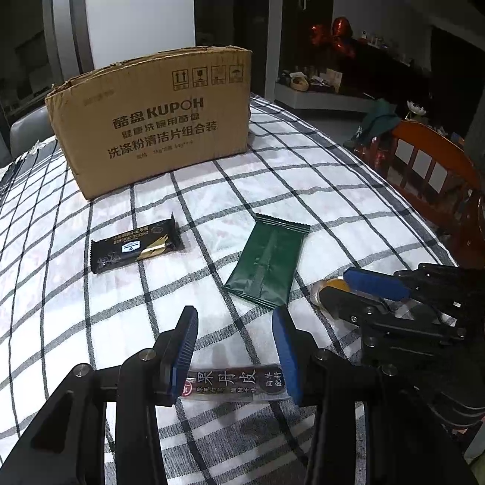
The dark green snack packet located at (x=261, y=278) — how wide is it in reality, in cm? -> I'd put it at 4.6 cm.
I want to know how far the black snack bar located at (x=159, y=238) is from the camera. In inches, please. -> 7.8 in.
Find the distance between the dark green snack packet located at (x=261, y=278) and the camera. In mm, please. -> The camera is 176 mm from the dark green snack packet located at (x=261, y=278).
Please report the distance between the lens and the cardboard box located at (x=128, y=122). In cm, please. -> It's about 19.6 cm away.
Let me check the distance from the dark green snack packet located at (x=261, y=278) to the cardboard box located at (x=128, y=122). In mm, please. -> Estimated: 209 mm.
